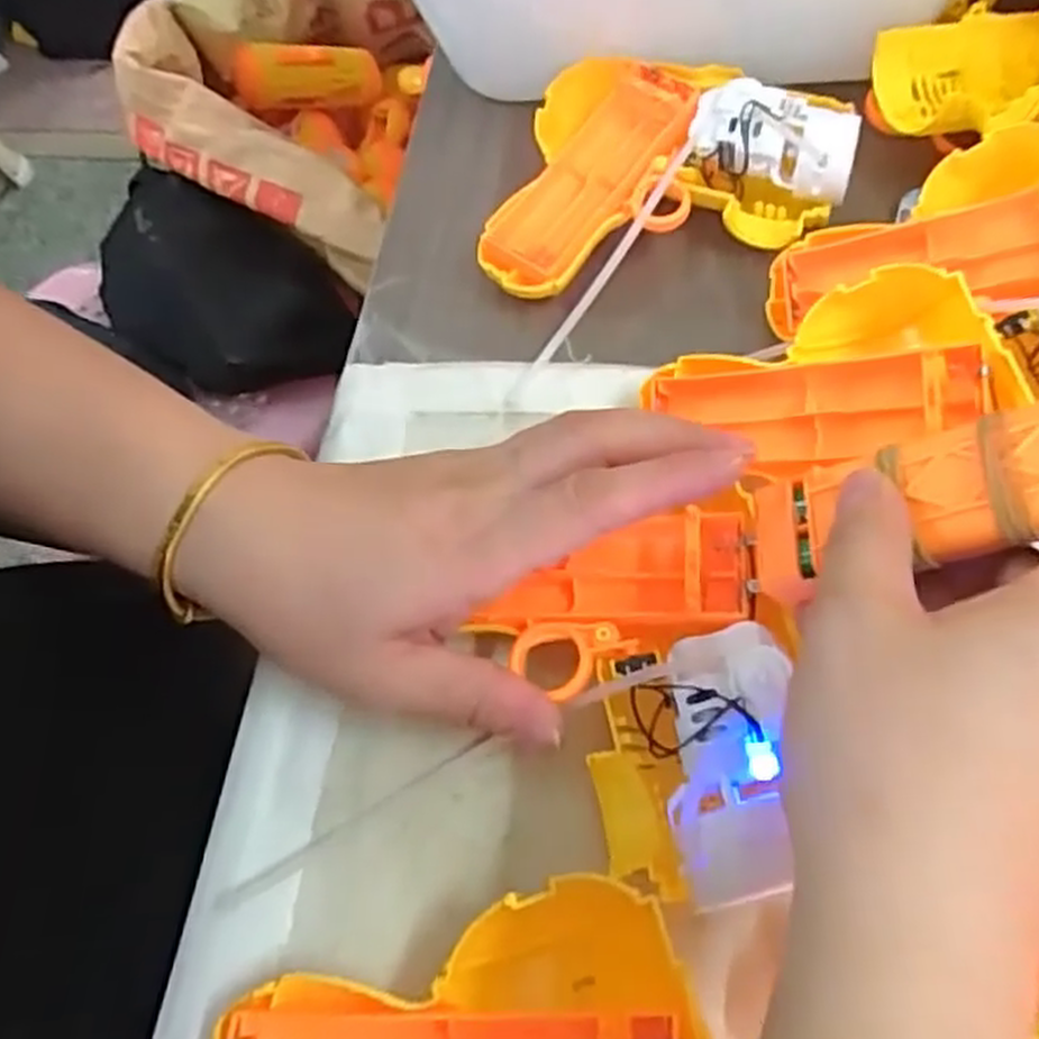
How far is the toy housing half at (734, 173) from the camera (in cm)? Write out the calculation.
Edges: (481, 231), (857, 154)
Physical size ≈ 16.3 cm
Apparent size = √((857 - 481)² + (231 - 154)²) = 384 px
Focal length ≈ 870 px
Depth = focal length · physical size / apparent size = 870 · 16.3 / 384 = 36.9 cm
